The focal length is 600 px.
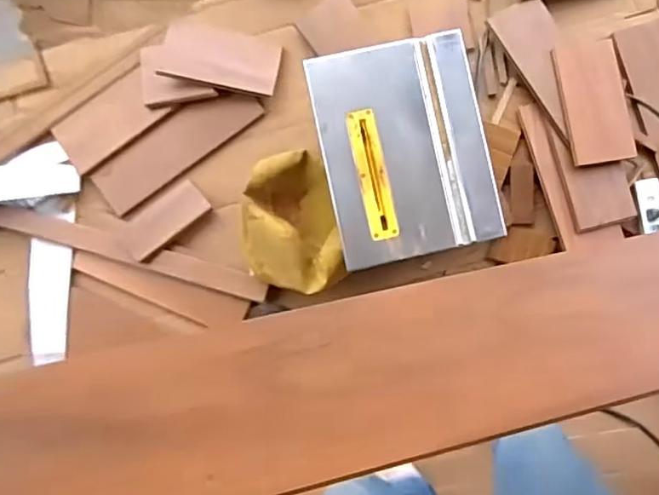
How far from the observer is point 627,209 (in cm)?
117.7

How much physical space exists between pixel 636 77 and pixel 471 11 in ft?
1.296

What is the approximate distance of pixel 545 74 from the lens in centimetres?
118.3

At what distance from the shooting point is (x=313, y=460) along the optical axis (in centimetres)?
47.9

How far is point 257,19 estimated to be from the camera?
4.302 ft

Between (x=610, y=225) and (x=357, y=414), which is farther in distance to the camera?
(x=610, y=225)

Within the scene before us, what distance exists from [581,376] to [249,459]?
0.272 metres

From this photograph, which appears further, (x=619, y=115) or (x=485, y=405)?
(x=619, y=115)

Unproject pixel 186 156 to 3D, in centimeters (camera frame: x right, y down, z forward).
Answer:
(-28.7, -19.9, 136.7)

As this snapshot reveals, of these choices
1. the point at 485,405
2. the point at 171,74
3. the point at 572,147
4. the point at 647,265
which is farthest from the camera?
the point at 171,74

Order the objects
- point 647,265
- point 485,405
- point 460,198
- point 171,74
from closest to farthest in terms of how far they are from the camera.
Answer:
1. point 485,405
2. point 647,265
3. point 460,198
4. point 171,74

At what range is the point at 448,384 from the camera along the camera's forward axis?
47.1 centimetres

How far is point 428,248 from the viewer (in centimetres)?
106.4

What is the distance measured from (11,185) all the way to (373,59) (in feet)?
2.759

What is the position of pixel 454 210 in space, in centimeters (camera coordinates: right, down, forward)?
(22.8, -6.7, 105.2)

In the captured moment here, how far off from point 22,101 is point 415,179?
90.3cm

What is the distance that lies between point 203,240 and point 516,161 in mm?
692

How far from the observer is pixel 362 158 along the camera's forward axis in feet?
3.526

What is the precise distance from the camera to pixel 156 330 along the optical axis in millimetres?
1376

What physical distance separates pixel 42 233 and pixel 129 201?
19.0 centimetres

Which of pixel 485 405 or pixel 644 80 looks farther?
pixel 644 80

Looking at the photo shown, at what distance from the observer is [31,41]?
56.44 inches

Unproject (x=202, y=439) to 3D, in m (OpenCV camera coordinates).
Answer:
(-0.088, 0.141, 0.493)
